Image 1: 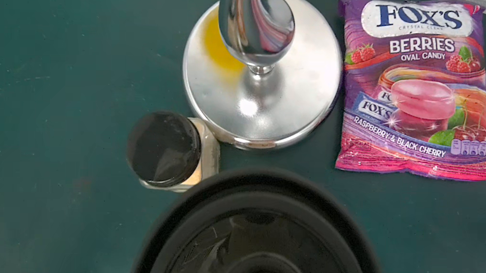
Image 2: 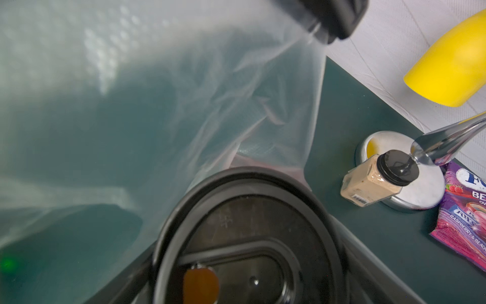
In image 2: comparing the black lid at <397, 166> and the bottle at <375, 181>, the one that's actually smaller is the black lid.
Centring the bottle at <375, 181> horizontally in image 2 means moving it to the left.
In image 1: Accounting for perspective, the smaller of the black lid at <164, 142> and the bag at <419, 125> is the black lid.
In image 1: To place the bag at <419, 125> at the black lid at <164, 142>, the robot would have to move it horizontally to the left in the image.
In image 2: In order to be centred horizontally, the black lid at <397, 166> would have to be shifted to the left.
